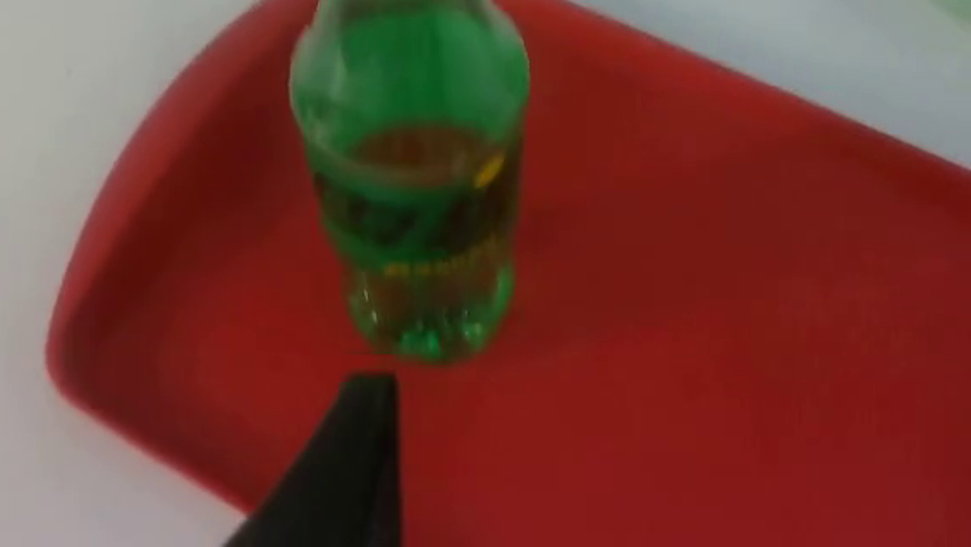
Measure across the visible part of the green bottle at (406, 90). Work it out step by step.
Actual span ≈ 6.0 cm
Endpoints: (292, 81), (525, 100)
Span in the image = √((525 − 292)² + (100 − 81)²) = 234 px
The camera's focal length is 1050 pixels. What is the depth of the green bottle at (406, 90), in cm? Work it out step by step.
Distance = focal length × actual span ÷ span in the image = 1050 × 6.0 ÷ 234 = 26.9 cm
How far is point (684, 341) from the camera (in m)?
0.40
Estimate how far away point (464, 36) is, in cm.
24.9
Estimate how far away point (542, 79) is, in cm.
46.3
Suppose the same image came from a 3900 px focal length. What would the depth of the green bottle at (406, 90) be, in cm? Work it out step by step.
Distance = focal length × actual span ÷ span in the image = 3900 × 6.0 ÷ 234 = 100.0 cm
